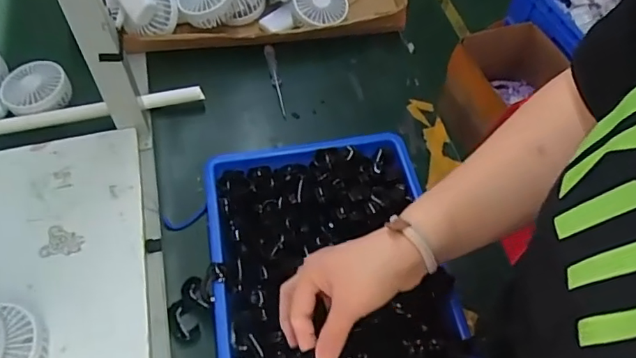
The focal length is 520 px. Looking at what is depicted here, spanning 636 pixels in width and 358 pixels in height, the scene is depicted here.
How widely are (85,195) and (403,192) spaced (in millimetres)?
378

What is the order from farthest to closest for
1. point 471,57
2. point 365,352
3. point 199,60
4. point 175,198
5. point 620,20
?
point 471,57
point 199,60
point 175,198
point 365,352
point 620,20

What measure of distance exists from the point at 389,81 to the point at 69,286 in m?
0.53

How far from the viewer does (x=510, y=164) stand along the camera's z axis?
16.90 inches

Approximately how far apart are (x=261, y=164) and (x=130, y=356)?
250 millimetres

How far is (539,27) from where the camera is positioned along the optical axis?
1.47 metres

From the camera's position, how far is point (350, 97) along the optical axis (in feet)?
2.58

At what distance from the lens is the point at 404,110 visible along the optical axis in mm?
797

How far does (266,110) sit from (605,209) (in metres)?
0.54

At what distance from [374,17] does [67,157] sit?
1.561 feet

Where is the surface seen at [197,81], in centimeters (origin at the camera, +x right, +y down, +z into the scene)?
(-17.2, -14.0, 73.4)

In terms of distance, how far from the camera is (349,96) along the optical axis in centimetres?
78.6

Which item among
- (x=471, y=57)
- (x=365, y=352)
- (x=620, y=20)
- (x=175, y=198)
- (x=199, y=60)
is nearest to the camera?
(x=620, y=20)

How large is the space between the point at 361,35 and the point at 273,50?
145 mm

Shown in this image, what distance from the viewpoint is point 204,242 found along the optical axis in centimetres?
63.3

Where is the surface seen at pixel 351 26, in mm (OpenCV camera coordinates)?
(51, -236, 790)

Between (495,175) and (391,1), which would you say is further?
(391,1)

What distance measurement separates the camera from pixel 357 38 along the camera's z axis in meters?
0.82

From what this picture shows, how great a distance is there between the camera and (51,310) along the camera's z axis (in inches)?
21.95

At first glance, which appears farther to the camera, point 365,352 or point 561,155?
point 365,352

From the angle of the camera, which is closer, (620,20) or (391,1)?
(620,20)

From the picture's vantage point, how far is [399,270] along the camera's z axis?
1.407ft

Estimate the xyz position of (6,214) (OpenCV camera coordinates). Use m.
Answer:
(-0.357, 0.040, 0.595)
